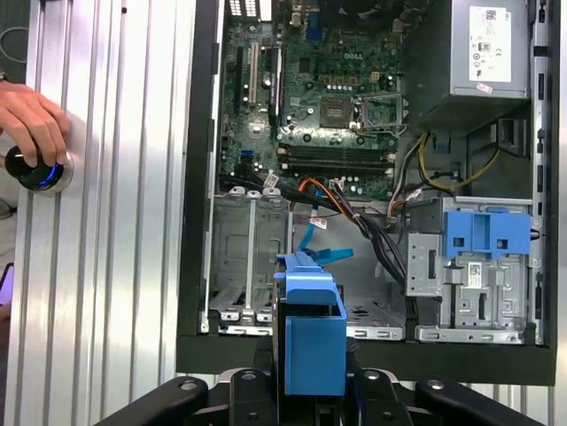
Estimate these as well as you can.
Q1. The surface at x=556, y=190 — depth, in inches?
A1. Its depth is about 13 inches.

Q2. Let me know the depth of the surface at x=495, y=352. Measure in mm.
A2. Looks like 330 millimetres.

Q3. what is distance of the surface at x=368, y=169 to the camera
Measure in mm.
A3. It's about 475 millimetres away.

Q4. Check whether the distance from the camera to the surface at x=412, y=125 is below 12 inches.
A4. No

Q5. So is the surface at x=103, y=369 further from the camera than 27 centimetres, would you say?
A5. Yes

